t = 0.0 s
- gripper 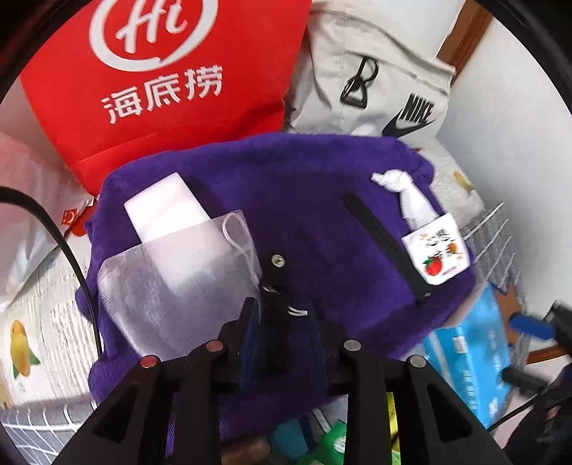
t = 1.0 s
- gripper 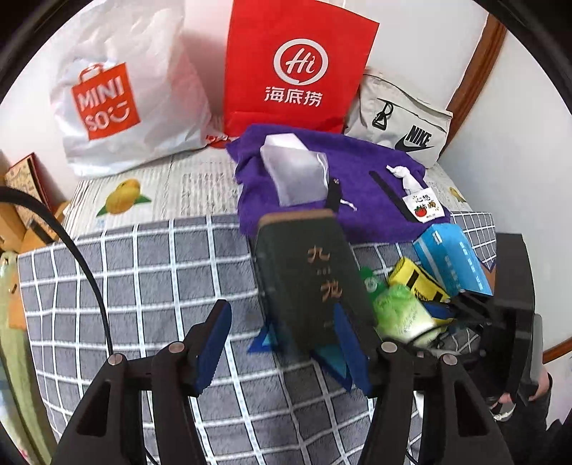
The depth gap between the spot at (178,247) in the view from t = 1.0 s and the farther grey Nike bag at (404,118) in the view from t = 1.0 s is 14 cm.
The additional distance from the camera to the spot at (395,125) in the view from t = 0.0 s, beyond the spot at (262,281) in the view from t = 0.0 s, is 6 cm.
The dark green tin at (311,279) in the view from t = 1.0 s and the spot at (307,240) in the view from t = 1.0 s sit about 4 cm from each other.
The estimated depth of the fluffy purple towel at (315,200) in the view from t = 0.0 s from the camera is 20 cm.
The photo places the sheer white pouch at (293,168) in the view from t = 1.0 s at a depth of 27 cm.
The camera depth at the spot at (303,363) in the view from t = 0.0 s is 14 cm.
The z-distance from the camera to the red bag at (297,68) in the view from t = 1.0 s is 25 cm.
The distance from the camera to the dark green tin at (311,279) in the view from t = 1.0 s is 17 cm.
